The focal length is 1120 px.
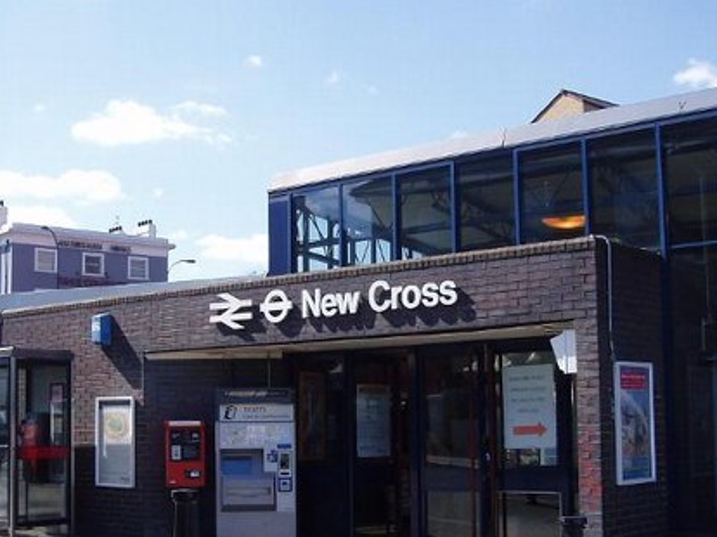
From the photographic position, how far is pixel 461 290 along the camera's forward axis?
11.6m

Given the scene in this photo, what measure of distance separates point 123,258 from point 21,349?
156ft

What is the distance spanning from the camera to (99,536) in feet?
47.4

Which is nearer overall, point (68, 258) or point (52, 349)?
point (52, 349)

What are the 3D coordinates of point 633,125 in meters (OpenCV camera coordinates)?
(3.15, -1.64, 12.98)

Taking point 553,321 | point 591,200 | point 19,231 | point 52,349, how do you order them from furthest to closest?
point 19,231 > point 52,349 > point 591,200 > point 553,321

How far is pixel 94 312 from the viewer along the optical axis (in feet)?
49.5

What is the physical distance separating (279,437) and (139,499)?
202 cm

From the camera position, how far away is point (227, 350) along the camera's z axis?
13.7m

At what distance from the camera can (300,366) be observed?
14.0m

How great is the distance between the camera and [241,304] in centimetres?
1327

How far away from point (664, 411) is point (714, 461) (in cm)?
77

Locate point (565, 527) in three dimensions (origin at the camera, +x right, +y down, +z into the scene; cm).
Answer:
(153, 191, 822)

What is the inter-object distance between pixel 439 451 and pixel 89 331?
529 centimetres

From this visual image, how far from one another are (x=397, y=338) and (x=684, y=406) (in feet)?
10.4

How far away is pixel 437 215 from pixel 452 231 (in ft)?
1.56

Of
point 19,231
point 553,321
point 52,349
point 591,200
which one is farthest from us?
point 19,231

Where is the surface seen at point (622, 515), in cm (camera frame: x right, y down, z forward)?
(254, 237, 1071)

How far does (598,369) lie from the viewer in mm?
10603

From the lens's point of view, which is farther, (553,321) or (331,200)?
(331,200)

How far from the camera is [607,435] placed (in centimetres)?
1058

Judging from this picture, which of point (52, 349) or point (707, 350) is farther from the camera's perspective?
point (52, 349)

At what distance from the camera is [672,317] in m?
12.2
